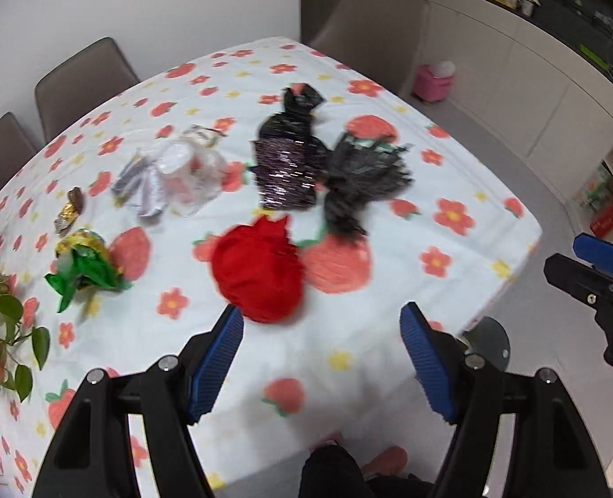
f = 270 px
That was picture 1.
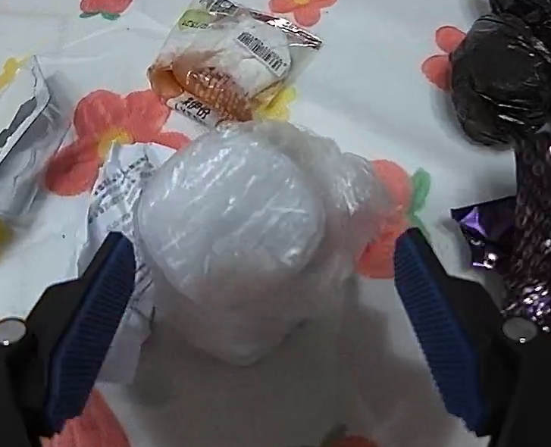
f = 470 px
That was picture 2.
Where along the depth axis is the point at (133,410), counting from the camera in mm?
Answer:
164 mm
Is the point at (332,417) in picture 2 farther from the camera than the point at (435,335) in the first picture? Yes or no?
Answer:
yes
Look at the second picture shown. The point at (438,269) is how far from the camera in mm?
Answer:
99 mm
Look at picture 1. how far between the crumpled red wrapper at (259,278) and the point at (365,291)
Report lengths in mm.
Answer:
114 mm
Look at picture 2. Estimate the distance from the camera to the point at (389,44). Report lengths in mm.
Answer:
212 mm
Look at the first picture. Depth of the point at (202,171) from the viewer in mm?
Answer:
283 mm
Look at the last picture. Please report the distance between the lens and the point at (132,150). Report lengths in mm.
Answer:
159 mm
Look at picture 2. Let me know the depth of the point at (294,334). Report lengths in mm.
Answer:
173 mm
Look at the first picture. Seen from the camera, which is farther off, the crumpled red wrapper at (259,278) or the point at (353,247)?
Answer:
the point at (353,247)
